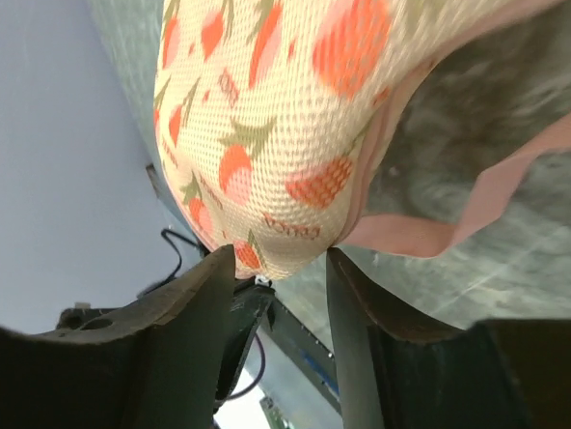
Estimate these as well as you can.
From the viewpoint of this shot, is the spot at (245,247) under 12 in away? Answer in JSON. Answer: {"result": true}
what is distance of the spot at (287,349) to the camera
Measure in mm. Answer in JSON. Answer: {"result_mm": 506}
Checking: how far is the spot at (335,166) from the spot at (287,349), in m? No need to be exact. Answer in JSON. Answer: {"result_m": 0.44}
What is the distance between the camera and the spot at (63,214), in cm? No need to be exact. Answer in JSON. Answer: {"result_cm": 65}
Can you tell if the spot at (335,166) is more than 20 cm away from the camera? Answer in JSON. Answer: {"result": false}
